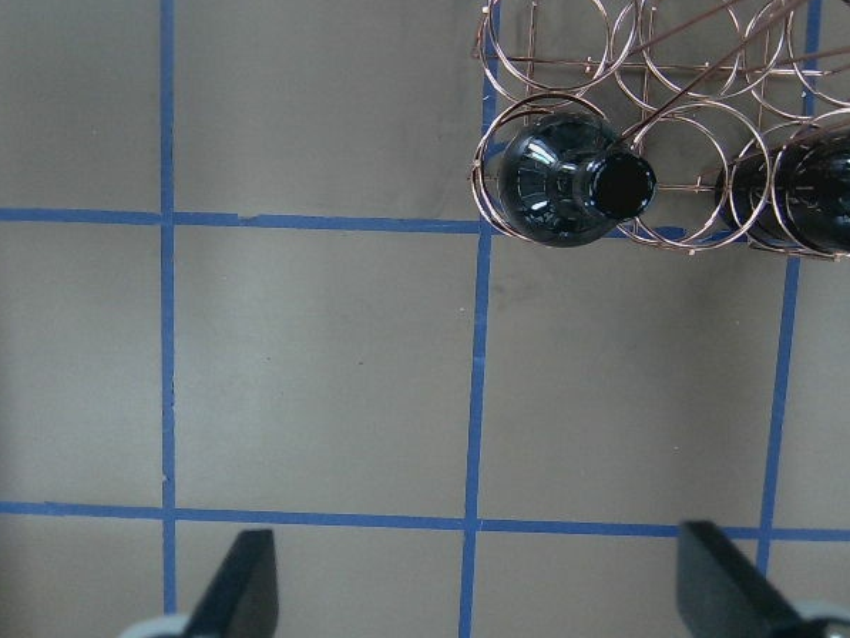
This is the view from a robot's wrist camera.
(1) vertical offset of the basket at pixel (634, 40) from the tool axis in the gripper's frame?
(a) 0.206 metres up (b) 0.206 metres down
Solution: (a) 0.206 metres up
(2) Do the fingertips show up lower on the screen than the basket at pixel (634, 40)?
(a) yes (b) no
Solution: (a) yes
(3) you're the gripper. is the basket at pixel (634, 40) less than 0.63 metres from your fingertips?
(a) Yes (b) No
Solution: (a) Yes
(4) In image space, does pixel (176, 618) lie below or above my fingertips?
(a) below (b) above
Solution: (a) below
